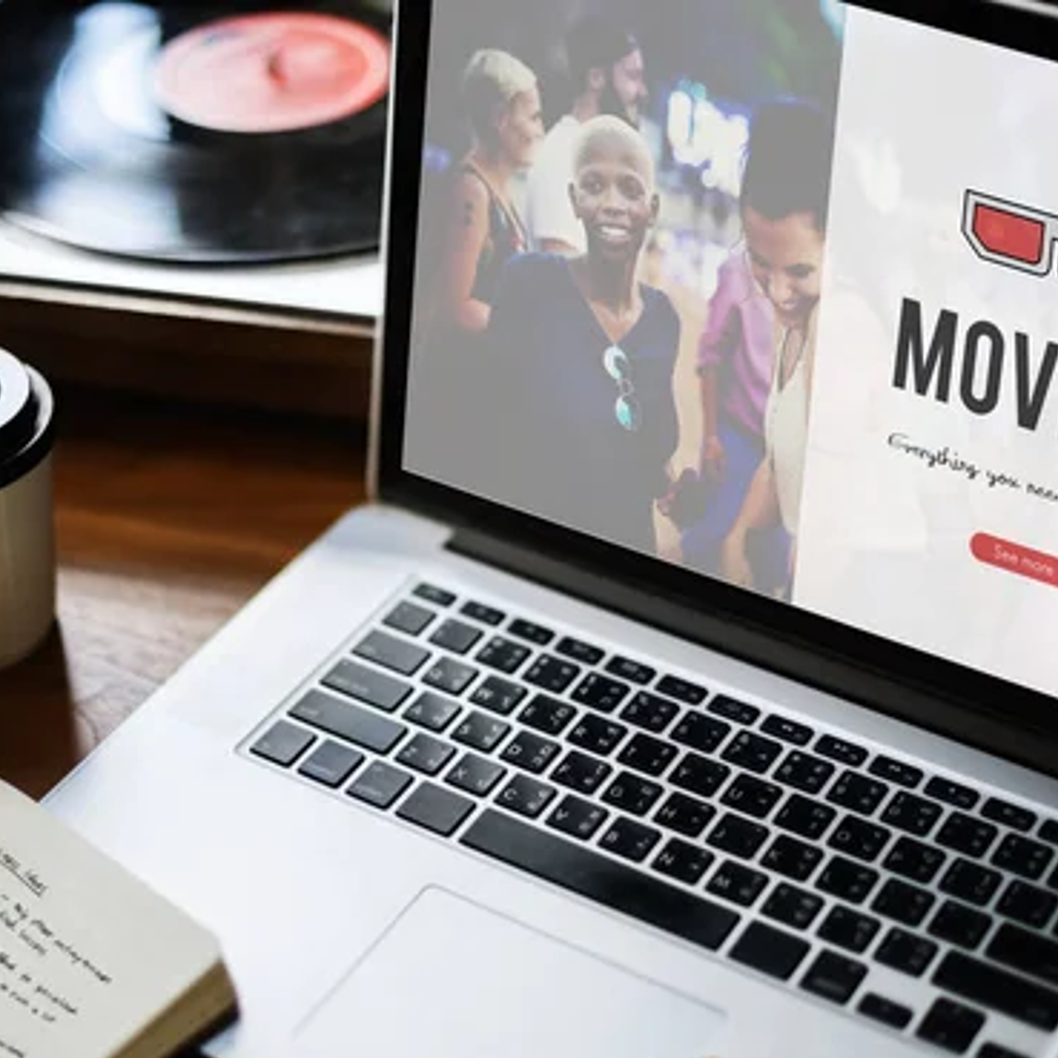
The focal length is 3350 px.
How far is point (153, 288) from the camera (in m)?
1.197
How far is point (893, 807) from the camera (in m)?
1.041
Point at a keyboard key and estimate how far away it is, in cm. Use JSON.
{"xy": [600, 878], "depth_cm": 102.7}
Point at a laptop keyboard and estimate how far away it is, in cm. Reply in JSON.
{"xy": [721, 824], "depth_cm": 103.8}
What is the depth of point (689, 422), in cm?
106.7
